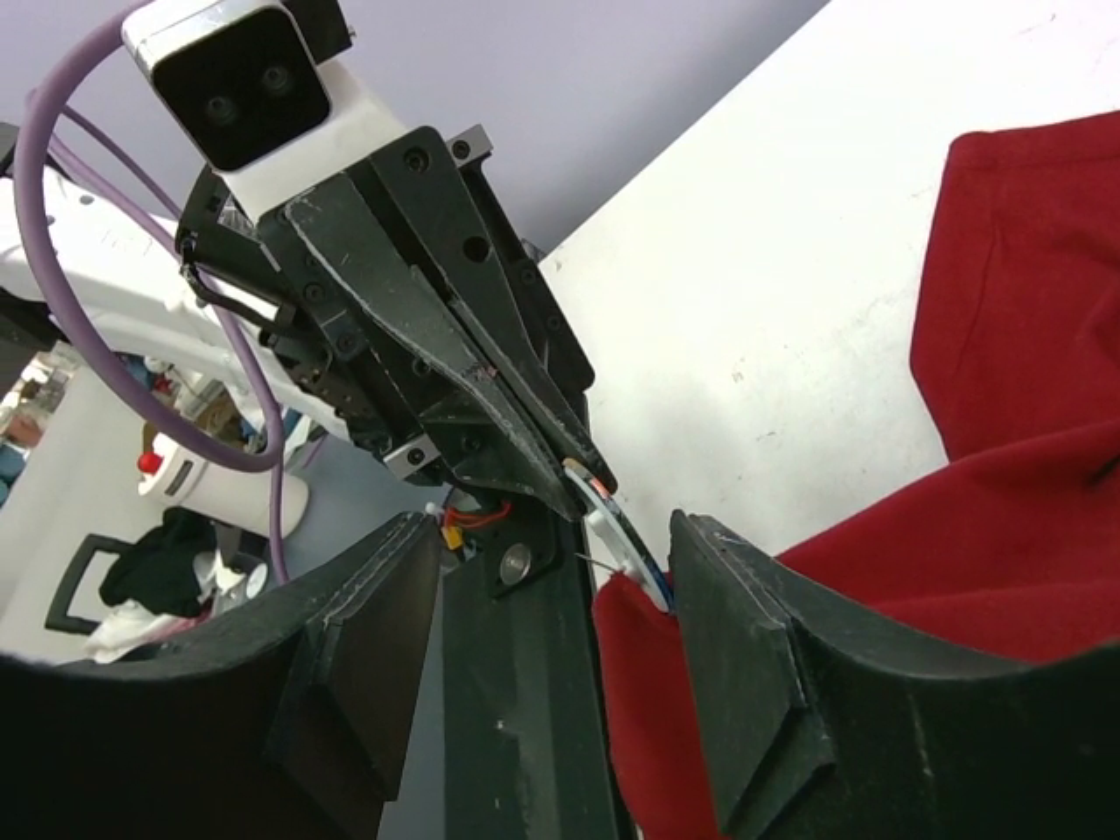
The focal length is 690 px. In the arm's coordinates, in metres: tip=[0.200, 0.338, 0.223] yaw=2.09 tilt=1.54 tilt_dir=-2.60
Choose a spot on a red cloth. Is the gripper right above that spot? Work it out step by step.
Red cloth: pixel (993, 555)
Going straight down, the gripper lands at: (596, 535)
Gap right in the image ≈ 0.055 m
Gap up in the image ≈ 0.044 m (measured parallel to the ground, though from here the point appears below the landing spot)
Image right, in the arm's axes = (cos(yaw), sin(yaw)) = (cos(2.09), sin(2.09)) = (-0.496, 0.868)
Image up, in the arm's axes = (-sin(yaw), cos(yaw)) = (-0.868, -0.496)
Move = gap right × image right + gap up × image up = 0.055 × (-0.496, 0.868) + 0.044 × (-0.868, -0.496) = (-0.065, 0.026) m
Goal = tip + move = (0.200, 0.338) + (-0.065, 0.026) = (0.135, 0.364) m
Distance to move = √((-0.065)² + 0.026²) = 0.070 m
Lined up (within 0.02 m)? 0.070 ≥ 0.02, so no
